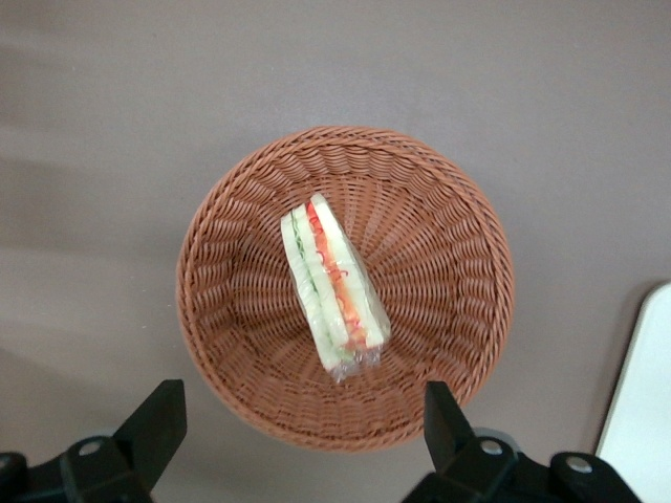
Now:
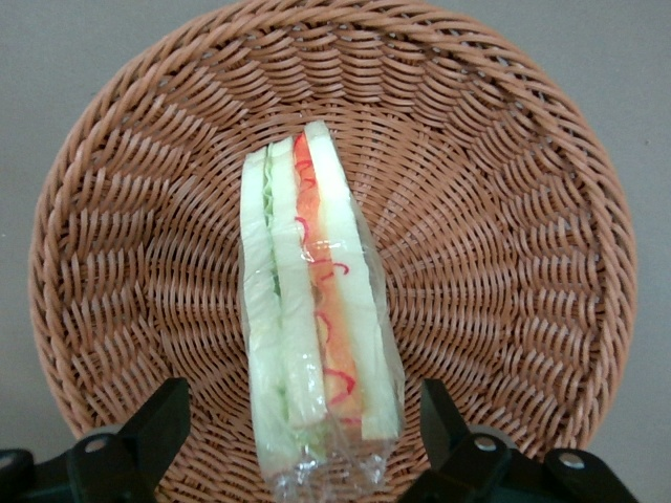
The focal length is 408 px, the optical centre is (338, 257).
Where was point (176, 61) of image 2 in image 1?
[239, 181]
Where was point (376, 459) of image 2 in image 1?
[375, 353]
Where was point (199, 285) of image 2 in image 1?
[265, 297]
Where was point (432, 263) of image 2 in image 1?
[398, 258]
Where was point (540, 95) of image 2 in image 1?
[432, 160]
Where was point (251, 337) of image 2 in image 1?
[307, 314]
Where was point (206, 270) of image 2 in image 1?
[267, 289]
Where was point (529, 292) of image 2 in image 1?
[461, 264]
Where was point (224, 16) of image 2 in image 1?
[259, 154]
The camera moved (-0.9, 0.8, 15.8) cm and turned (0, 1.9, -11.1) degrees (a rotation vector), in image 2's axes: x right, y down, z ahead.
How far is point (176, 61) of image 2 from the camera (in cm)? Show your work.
Same point in image 1: (239, 181)
Lens distortion: small
With the camera's turn undone = (239, 181) rotated by (0, -1.9, 11.1) degrees = (241, 161)
Shift in y = 161 - 61 = 100 px
Pixels from centre = 161 - 257 = -96 px
Depth = (focal length × move down - pixels from centre × move ahead) / shift = (408 × 0.8 - (-96) × 15.8) / 100 = (326.4 - (-1516.8)) / 100 = 1843.2 / 100 = 18.4 cm
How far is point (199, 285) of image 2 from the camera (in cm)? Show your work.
Same point in image 1: (265, 297)
Lens distortion: small
With the camera's turn undone = (265, 297) rotated by (0, -1.9, 11.1) degrees = (245, 281)
Shift in x = 245 - 199 = 46 px
Pixels from centre = 245 - 338 = -93 px
Depth = (focal length × move right - pixels from centre × move ahead) / shift = (408 × (-0.9) - (-93) × 15.8) / 46 = (-367.2 - (-1469.4)) / 46 = 1102.2 / 46 = 24.0 cm
